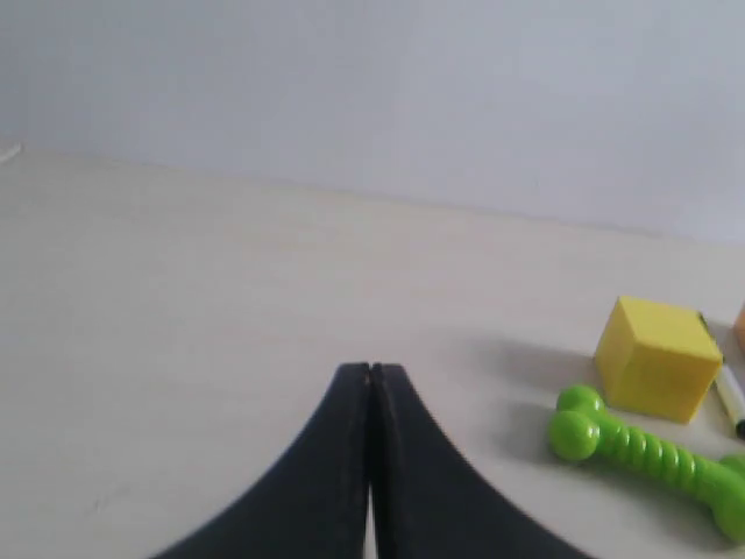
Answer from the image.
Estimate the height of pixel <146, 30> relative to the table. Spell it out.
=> Fifteen centimetres
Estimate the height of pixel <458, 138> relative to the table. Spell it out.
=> Nine centimetres
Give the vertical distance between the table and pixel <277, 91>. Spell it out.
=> Eleven centimetres
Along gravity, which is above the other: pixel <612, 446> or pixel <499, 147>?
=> Pixel <499, 147>
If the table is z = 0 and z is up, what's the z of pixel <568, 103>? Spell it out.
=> Fourteen centimetres
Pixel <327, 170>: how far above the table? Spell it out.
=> Three centimetres
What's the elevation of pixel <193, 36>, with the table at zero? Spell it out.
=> Fifteen centimetres
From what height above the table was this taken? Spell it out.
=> Twenty-eight centimetres
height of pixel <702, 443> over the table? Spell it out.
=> Zero centimetres
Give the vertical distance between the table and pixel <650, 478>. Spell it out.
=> Zero centimetres
